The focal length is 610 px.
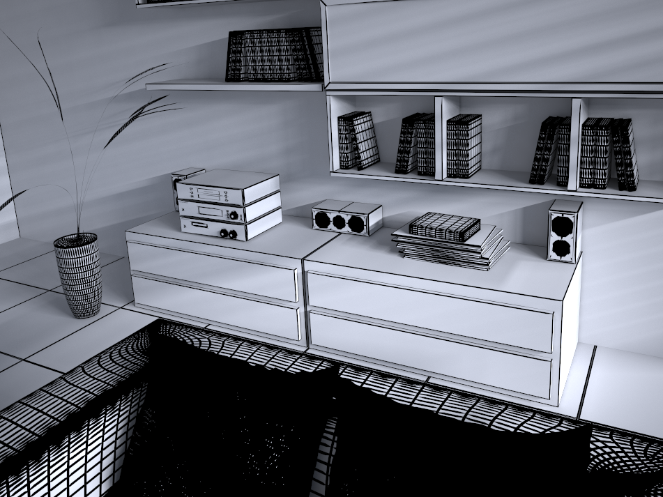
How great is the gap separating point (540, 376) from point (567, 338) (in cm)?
23

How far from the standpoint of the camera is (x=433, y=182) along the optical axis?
270cm

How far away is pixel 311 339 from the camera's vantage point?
2943 millimetres

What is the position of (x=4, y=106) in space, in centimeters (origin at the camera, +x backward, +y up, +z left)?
(-442, 103, 239)

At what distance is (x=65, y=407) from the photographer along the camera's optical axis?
166 centimetres

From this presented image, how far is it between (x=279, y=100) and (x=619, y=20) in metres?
1.75

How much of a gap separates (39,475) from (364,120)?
2011mm

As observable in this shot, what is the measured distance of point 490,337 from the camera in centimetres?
249

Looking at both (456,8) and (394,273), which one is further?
(394,273)

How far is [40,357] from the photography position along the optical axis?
304cm

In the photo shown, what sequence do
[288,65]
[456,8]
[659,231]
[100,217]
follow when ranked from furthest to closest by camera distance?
[100,217]
[288,65]
[659,231]
[456,8]

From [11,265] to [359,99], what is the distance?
2747mm

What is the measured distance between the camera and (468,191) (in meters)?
2.93

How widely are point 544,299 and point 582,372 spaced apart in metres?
0.54

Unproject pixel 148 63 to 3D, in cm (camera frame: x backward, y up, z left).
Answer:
(-363, 112, 111)

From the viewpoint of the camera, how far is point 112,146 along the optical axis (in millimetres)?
4002

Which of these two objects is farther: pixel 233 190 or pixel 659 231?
pixel 233 190

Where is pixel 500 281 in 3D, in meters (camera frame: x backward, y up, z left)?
(-2.50, -0.13, -0.68)

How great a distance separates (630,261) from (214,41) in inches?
94.3

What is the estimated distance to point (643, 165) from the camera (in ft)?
8.24

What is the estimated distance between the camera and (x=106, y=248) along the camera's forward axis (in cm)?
436

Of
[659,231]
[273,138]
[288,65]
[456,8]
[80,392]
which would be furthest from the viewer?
[273,138]
